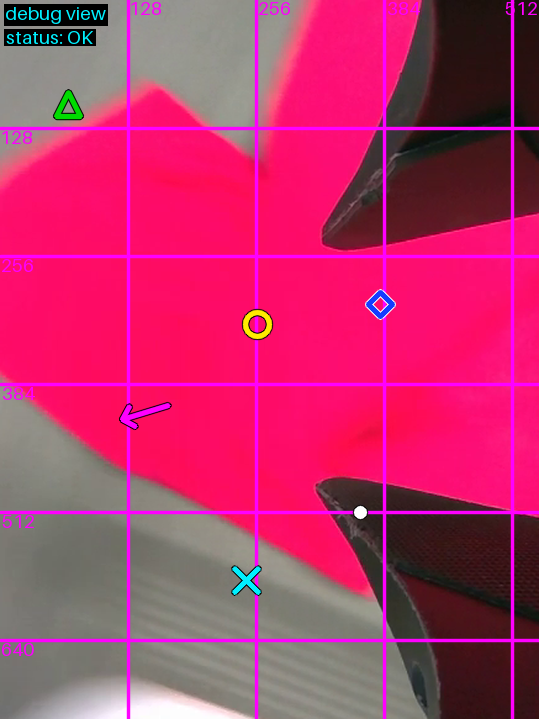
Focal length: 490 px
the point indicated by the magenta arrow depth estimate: 26 centimeters
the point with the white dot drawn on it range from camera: 12 centimeters
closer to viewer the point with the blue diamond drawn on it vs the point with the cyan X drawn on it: the point with the cyan X drawn on it
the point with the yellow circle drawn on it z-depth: 29 centimeters
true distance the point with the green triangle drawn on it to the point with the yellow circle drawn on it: 18 centimeters
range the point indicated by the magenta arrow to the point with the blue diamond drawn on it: 17 centimeters
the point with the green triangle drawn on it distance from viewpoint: 29 centimeters
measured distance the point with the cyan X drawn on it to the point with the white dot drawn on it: 17 centimeters
